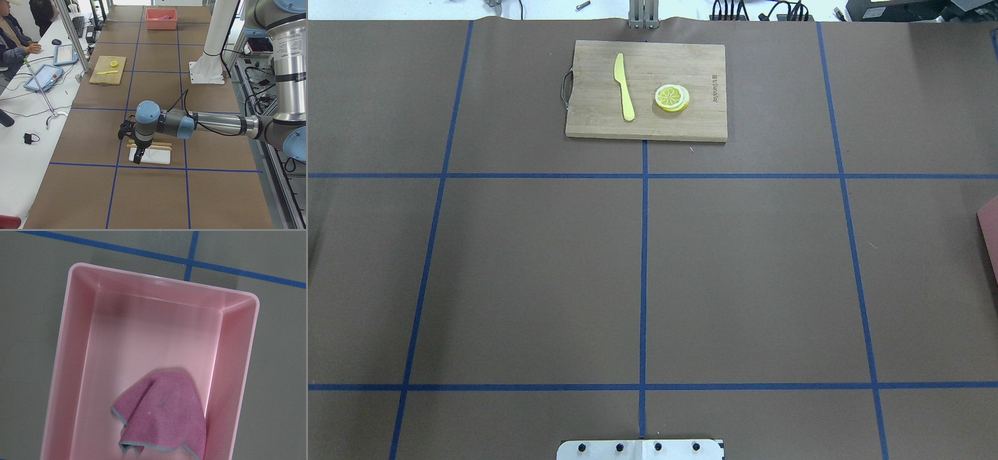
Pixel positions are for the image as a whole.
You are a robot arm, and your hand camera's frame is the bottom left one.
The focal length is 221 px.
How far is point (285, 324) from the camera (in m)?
0.387
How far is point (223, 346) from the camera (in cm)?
36.7
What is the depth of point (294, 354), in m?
0.390
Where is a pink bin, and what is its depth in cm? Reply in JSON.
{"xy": [81, 350], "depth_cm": 35.4}
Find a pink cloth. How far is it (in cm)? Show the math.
Pixel: (162, 414)
Opposite edges: (114, 414), (203, 414)
Apparent size = 203 - 114 = 89 px
Actual size ≈ 15.0 cm
Depth = focal length × actual size / apparent size = 221 × 15.0 / 89 = 37.2 cm
